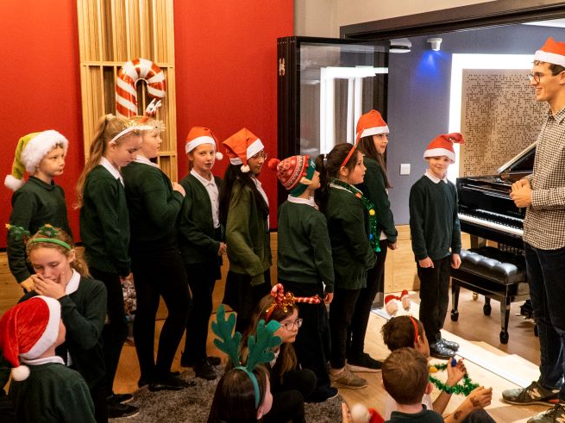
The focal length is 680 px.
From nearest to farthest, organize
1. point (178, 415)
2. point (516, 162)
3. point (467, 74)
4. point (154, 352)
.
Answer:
point (178, 415), point (154, 352), point (516, 162), point (467, 74)

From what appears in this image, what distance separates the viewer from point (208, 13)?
16.5 ft

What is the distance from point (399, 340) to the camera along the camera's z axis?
2.76m

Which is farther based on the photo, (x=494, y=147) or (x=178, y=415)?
(x=494, y=147)

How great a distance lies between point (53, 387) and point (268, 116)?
3438 millimetres

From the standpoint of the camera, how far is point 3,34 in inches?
178

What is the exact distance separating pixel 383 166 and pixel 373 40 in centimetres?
135

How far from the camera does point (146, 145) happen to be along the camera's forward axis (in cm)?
351

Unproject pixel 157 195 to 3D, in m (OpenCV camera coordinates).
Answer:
(-0.62, -0.08, 3.42)

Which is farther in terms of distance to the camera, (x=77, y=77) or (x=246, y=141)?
(x=77, y=77)

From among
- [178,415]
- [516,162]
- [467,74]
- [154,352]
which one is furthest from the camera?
[467,74]

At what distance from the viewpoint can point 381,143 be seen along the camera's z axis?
163 inches

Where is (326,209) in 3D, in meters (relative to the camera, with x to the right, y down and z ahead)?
(0.24, -0.01, 3.69)

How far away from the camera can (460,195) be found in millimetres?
5412

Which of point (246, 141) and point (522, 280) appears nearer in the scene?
point (246, 141)

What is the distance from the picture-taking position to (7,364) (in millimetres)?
2618

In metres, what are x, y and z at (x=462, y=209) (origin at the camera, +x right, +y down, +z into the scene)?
(1.43, -0.01, 5.37)

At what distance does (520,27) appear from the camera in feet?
21.2

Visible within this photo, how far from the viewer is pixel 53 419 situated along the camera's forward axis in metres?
2.21

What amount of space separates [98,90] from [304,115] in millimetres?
1471

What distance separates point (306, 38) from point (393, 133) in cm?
141

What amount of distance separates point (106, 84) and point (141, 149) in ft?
4.75

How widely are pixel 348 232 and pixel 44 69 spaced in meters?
2.44
